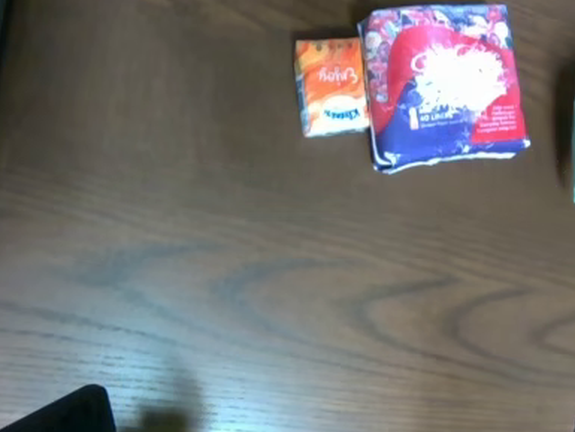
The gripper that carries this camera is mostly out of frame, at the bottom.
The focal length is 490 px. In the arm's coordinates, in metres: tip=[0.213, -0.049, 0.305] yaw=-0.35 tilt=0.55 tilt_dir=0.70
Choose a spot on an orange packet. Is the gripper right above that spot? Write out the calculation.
Orange packet: at (329, 62)
Spot straight below the gripper: (230, 285)
Error right in the image ≈ 0.072 m
Error up in the image ≈ 0.182 m
Image right, in the arm's axes = (cos(yaw), sin(yaw)) = (cos(-0.35), sin(-0.35)) = (0.939, -0.343)
Image up, in the arm's axes = (-sin(yaw), cos(yaw)) = (0.343, 0.939)
Move = error right * image right + error up * image up = 0.072 * (0.939, -0.343) + 0.182 * (0.343, 0.939) = (0.130, 0.146) m
Goal = tip + move = (0.213, -0.049) + (0.130, 0.146) = (0.343, 0.097) m
Length of the move = sqrt(0.130^2 + 0.146^2) = 0.195 m
Lined up (within 0.02 m)? 0.195 >= 0.02, so no
